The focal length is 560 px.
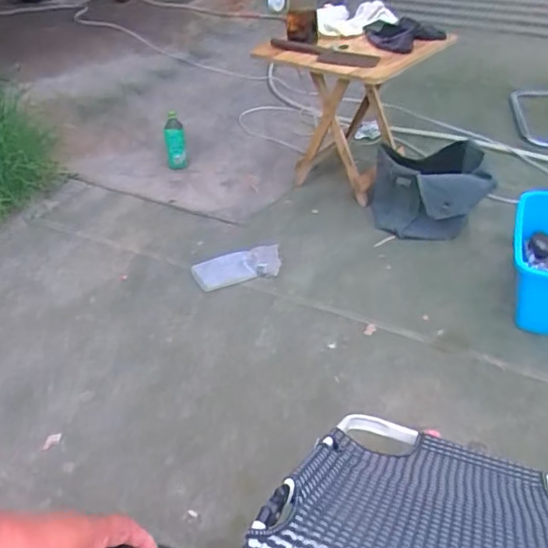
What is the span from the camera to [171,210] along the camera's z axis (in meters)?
1.94

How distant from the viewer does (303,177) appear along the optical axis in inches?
77.52

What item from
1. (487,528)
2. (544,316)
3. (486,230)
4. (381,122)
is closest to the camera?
(487,528)

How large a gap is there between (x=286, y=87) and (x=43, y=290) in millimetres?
1424

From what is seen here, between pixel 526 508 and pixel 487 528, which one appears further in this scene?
pixel 526 508

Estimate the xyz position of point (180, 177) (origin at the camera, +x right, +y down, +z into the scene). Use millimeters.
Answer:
(-345, -359, 2083)

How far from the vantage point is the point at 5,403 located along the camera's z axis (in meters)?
1.36

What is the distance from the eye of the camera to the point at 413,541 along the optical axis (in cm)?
69.6

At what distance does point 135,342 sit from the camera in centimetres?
145.2

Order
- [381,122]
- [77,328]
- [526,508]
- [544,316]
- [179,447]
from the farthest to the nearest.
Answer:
[381,122] > [77,328] > [544,316] > [179,447] > [526,508]

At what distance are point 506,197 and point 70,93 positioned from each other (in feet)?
6.57

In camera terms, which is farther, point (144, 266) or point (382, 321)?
point (144, 266)

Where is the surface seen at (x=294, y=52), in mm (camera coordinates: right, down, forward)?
(60, -642, 1629)

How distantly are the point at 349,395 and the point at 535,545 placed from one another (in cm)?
56.5

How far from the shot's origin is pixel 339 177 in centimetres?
198.7

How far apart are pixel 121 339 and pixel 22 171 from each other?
0.78 meters

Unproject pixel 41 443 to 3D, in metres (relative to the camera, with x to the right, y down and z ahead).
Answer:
(-0.509, 0.371, 1.231)

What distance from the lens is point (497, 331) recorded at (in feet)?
4.58

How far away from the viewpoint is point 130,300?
1.60 meters

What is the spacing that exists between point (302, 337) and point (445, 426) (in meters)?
0.41

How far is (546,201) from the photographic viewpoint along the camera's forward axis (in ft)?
4.87

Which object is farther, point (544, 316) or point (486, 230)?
point (486, 230)

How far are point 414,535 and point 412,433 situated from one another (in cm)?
37.8
